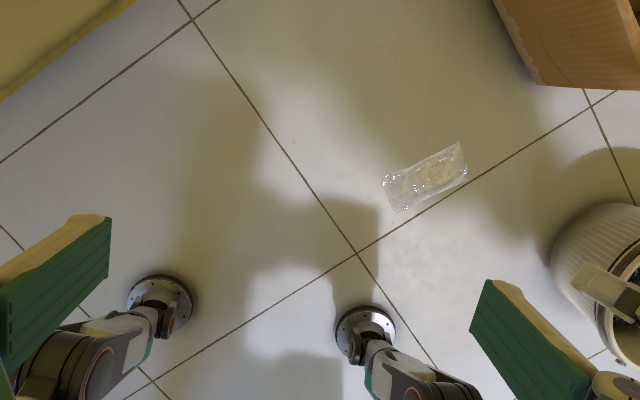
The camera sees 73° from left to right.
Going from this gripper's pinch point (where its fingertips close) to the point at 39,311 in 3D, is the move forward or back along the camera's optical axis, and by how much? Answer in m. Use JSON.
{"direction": "back", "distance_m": 0.051}

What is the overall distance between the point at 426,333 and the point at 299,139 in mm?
384

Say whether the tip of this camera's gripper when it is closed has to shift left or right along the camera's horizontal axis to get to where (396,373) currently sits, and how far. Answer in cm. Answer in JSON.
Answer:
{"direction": "right", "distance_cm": 9.2}

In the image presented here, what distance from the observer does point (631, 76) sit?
41.8 centimetres

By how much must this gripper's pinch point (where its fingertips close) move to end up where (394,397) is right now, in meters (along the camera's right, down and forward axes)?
(0.089, 0.188, 0.308)

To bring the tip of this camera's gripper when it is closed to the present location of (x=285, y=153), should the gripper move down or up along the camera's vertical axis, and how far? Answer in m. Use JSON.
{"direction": "up", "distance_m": 0.096}

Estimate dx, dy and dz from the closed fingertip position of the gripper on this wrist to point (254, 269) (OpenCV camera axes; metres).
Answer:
(-0.094, 0.077, 0.497)

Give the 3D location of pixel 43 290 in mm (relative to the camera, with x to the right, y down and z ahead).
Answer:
(-76, 25, 119)

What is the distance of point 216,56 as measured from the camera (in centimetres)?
57.4

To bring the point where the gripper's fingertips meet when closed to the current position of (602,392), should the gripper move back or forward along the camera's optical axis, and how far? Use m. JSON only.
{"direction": "back", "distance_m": 0.055}

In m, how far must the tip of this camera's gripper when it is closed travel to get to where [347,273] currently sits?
0.52

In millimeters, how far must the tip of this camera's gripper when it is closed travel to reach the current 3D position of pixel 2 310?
95

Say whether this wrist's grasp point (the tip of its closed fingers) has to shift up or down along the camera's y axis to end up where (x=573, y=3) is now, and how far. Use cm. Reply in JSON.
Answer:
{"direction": "up", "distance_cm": 22.3}

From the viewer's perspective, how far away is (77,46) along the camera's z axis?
56.1cm

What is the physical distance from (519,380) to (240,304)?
58.3 cm

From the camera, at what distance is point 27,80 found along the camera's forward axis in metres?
0.57

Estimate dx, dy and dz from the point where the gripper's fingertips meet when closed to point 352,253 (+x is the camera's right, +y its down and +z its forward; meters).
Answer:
(0.057, 0.053, 0.498)

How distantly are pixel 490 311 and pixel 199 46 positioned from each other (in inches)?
20.56

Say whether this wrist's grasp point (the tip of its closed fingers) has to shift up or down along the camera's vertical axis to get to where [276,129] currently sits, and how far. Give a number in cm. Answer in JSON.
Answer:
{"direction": "up", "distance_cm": 12.9}

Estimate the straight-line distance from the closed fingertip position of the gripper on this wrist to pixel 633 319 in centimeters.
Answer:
27.8
